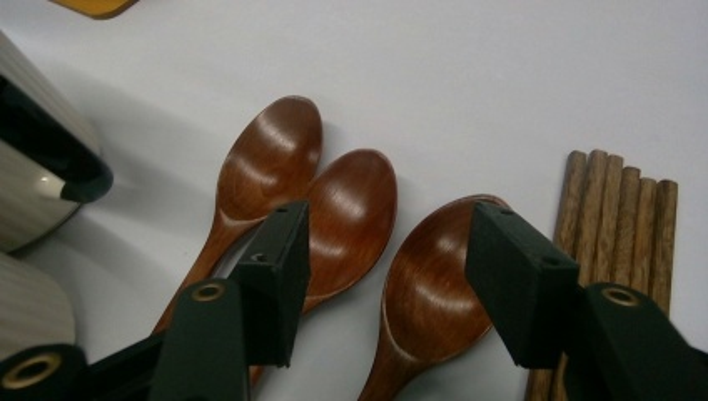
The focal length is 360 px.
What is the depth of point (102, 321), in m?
0.143
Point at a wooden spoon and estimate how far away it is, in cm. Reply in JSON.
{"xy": [353, 196], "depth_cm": 14.8}
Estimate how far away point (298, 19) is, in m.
0.235
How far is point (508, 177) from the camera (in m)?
0.169
